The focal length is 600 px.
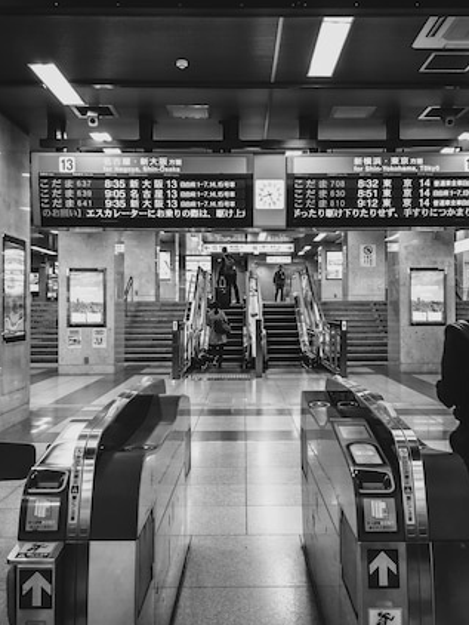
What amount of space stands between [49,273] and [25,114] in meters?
33.5

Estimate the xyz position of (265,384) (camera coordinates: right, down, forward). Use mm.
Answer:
(595, 1365, 11428)

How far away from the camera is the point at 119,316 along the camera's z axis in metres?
14.0

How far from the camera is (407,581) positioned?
196 centimetres

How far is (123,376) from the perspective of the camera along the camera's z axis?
13.0 metres

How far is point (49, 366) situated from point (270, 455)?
10.6 meters

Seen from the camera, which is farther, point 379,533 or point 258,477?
point 258,477

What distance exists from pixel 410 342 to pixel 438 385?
10.7 metres

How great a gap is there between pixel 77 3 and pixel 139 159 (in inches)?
163

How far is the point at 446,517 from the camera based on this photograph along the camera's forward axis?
200 cm

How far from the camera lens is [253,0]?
2572 mm

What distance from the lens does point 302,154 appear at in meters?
6.63

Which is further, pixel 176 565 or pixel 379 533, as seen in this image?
pixel 176 565

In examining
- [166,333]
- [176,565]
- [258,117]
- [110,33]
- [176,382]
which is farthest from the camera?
[166,333]

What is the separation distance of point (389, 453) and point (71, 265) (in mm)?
12336

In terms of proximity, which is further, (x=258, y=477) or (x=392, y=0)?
(x=258, y=477)

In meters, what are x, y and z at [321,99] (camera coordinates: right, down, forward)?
(1.00, -2.43, 6.85)

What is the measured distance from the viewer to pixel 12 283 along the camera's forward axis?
25.1 feet

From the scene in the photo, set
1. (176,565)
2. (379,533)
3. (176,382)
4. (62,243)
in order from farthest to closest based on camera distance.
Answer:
(62,243), (176,382), (176,565), (379,533)

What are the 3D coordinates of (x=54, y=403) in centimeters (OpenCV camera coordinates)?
(-277, 140, 933)

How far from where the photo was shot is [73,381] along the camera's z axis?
40.4 ft

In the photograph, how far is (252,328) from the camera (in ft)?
45.0

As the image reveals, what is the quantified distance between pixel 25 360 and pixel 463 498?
703cm
